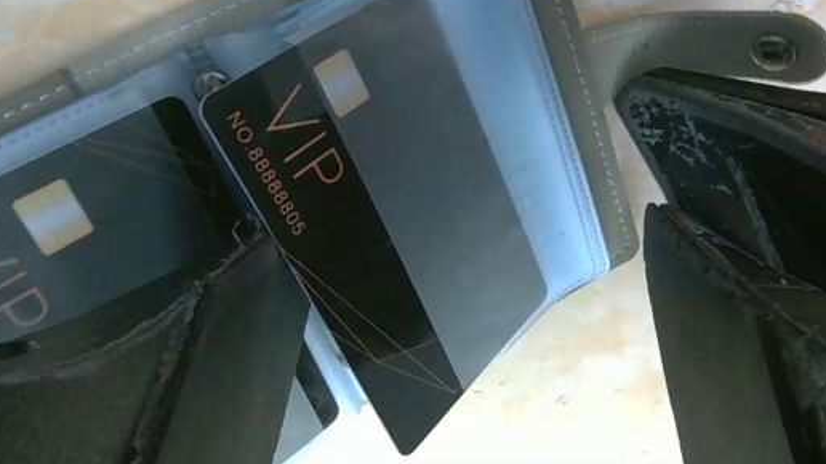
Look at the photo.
For a 100 millimeters opening, is the black VIP credit card near x=344, y=229 narrow enough? Write 1 for yes and 0 for no.
1
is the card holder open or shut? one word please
open
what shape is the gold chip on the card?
it's roughly a rectangle with rounded corners.
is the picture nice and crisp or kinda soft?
it's a bit soft and grainy, though the big lettering is still readable.
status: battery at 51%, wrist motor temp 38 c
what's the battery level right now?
51%
